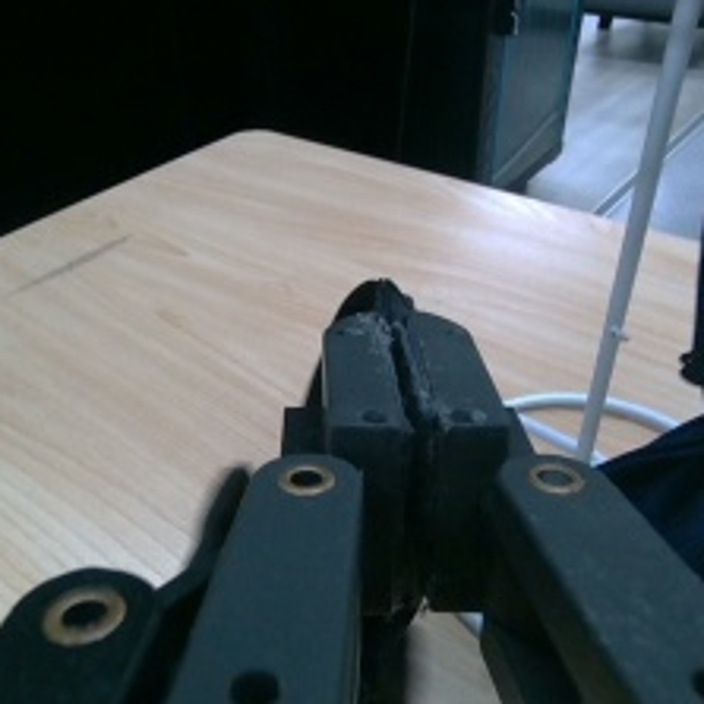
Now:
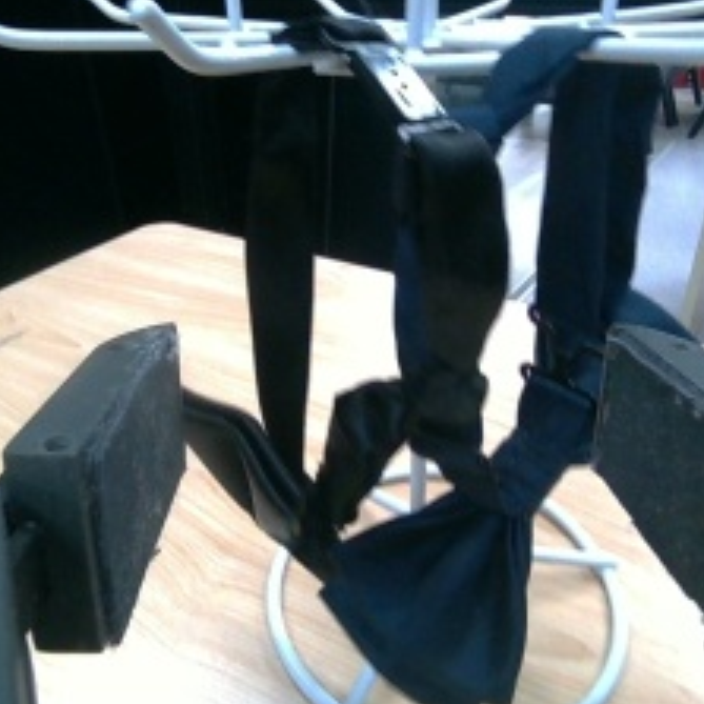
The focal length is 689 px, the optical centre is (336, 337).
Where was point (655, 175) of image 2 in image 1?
out of view
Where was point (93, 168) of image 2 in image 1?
[162, 74]
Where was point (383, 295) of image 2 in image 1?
[498, 214]
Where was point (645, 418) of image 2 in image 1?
on the gripper
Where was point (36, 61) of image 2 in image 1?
out of view
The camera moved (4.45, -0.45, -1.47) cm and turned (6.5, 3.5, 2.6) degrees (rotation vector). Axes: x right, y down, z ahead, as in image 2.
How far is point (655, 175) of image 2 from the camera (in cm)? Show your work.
Same point in image 1: out of view, so can't triangulate
Depth by eye ≈ 267.7 cm
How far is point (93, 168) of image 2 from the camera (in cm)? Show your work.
Same point in image 1: (162, 74)
Lens distortion: small
With the camera's turn undone = (162, 74) rotated by (-6.5, -3.5, -2.6) degrees = (114, 165)
Shift in x = 114 - 93 = 21 px
Pixels from centre = 114 - 336 = -222 px
Depth = (focal length * move right - pixels from centre * move ahead) / shift = (689 * 4.45 - (-222) * (-1.47)) / 21 = (3066.05 - 326.34) / 21 = 2739.71 / 21 = 130.5 cm
